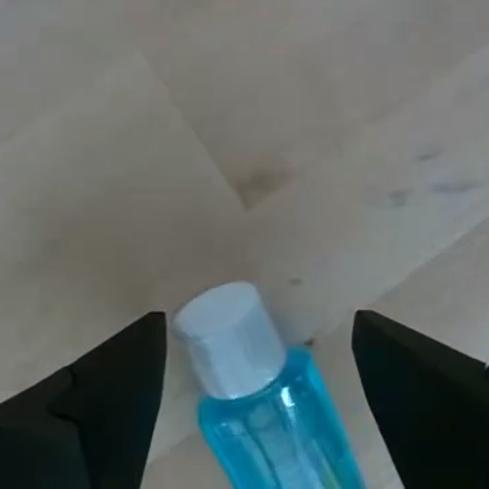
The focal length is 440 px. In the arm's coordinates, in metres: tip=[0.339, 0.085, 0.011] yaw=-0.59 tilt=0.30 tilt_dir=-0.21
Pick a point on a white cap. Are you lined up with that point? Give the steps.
White cap: pixel (227, 332)
Where the gripper would land: (257, 325)
Error right in the image ~ -0.011 m
Error up in the image ~ 0.005 m
Image right, in the arm's axes = (cos(yaw), sin(yaw)) = (cos(-0.59), sin(-0.59)) = (0.831, -0.556)
Image up, in the arm's axes = (-sin(yaw), cos(yaw)) = (0.556, 0.831)
Move = error right * image right + error up * image up = -0.011 * (0.831, -0.556) + 0.005 * (0.556, 0.831) = (-0.006, 0.010) m
Goal = tip + move = (0.339, 0.085) + (-0.006, 0.010) = (0.333, 0.095) m
Distance to move = sqrt((-0.006)**2 + 0.010**2) = 0.012 m
Lined up (within 0.02 m)? 0.012 < 0.02, so yes
